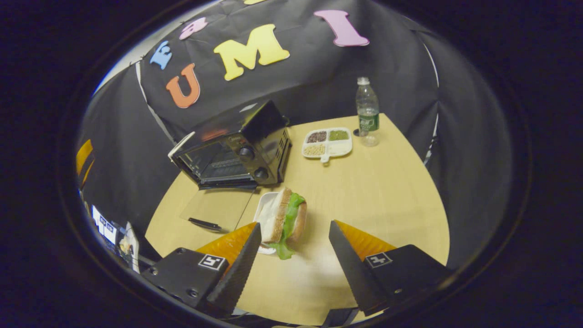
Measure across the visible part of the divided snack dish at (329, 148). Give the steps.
Real span ≈ 16.0 cm
Opposite edges: (302, 148), (352, 142)
Apparent span = √((352 − 302)² + (148 − 142)²) = 50 px
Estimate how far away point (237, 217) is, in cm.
35.2
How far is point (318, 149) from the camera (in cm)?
44.0
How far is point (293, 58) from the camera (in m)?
0.46
